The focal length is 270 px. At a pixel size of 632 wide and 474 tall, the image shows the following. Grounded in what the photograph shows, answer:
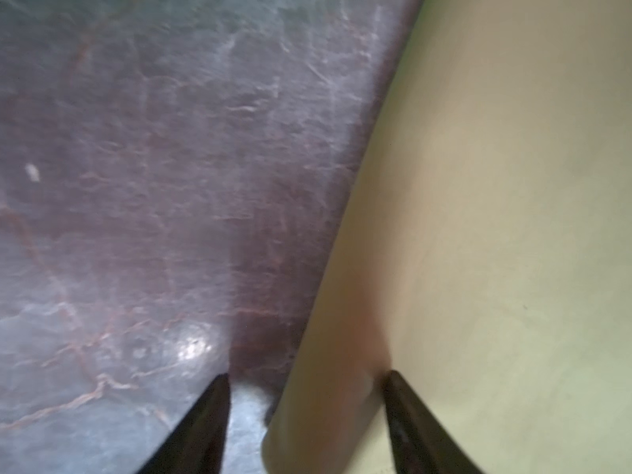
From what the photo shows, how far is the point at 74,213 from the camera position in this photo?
0.290 ft

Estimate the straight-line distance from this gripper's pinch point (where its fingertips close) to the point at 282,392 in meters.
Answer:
0.015

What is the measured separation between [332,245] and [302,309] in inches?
0.99

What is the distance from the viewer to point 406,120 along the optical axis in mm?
93

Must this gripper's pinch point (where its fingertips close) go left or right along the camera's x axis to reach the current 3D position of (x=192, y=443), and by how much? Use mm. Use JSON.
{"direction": "left", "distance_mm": 26}

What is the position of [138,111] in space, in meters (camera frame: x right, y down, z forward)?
(-0.059, -0.039, 0.086)

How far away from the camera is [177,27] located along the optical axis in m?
0.084

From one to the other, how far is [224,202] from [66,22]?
0.070 meters

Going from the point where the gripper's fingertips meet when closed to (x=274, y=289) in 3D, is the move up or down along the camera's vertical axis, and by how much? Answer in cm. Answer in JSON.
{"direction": "up", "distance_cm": 3.2}

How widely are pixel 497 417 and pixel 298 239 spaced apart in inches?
3.92

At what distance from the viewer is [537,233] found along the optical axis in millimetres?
95

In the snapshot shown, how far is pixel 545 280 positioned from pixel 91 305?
16.2 centimetres

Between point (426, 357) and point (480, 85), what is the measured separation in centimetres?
9.2

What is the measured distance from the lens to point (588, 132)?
0.304 feet

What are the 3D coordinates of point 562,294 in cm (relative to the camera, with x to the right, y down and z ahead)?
(8.8, 1.9, 9.8)

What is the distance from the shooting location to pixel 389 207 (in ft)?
0.313

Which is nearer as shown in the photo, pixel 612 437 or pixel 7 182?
pixel 7 182

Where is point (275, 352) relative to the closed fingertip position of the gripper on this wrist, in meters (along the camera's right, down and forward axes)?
(-0.012, -0.009, 0.007)

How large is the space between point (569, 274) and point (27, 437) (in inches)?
8.13

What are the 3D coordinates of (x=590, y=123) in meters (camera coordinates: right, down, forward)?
(0.092, -0.036, 0.092)

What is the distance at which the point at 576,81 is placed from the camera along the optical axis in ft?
0.300

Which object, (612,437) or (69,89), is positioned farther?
(612,437)

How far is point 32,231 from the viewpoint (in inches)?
3.46

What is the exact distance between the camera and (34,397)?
95 mm
